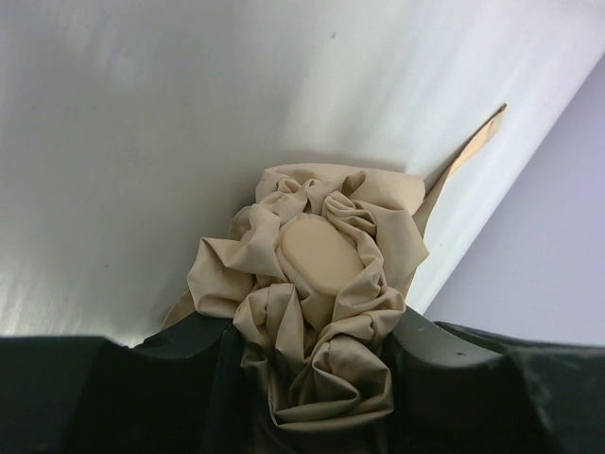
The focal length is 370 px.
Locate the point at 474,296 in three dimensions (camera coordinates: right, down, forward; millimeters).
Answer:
(333, 137, 733)

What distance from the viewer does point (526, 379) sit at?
0.106ft

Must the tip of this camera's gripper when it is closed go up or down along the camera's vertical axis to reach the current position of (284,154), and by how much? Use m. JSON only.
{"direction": "up", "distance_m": 0.046}

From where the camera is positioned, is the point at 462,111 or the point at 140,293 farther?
the point at 462,111

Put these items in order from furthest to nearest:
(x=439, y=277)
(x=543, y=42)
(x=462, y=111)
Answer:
(x=439, y=277)
(x=543, y=42)
(x=462, y=111)

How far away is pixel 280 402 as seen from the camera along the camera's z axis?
9.1 centimetres

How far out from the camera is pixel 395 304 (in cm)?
10.0

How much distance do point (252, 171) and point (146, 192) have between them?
0.127ft

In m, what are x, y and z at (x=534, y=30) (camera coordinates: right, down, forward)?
(0.170, -0.147, 0.272)

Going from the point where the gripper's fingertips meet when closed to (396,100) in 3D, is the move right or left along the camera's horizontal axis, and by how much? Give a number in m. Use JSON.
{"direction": "right", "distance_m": 0.042}

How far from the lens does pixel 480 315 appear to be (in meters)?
0.725

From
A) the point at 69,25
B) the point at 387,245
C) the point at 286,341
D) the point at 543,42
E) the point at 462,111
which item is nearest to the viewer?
the point at 69,25

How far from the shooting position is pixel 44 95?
0.072 metres

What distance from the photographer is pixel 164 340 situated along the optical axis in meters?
0.076

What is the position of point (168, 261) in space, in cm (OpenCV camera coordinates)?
(-4.6, 1.1, 12.3)

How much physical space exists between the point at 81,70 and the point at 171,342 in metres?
0.058

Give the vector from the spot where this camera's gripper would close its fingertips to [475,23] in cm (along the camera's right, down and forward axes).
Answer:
(8.8, -12.7, 4.4)

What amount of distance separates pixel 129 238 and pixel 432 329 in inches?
3.37

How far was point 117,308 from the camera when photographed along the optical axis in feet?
0.386

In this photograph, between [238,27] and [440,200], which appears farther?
[440,200]

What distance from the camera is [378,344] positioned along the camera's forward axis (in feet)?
0.287

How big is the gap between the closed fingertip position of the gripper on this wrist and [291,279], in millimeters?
49

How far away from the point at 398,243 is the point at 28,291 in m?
0.103

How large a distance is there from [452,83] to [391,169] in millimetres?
61

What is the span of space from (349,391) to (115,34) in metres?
0.092

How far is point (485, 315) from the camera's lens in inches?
28.40

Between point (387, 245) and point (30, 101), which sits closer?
point (30, 101)
